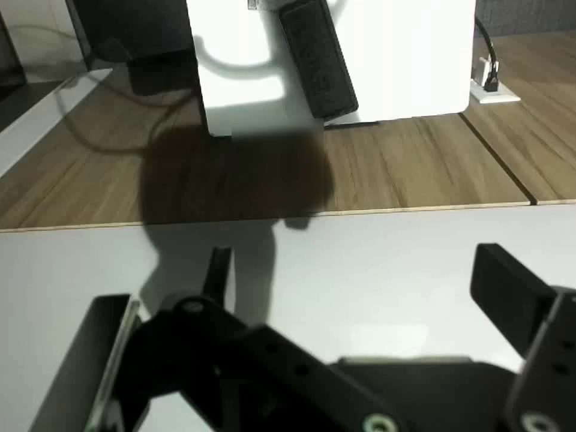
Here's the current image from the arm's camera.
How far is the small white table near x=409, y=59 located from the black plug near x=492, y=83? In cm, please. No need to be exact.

62

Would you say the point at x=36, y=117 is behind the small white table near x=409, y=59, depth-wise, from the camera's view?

yes

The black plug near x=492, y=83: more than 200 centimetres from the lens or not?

no

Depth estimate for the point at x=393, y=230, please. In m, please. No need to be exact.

0.62

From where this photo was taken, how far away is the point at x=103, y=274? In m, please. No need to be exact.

0.60

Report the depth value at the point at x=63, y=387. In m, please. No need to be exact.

0.08

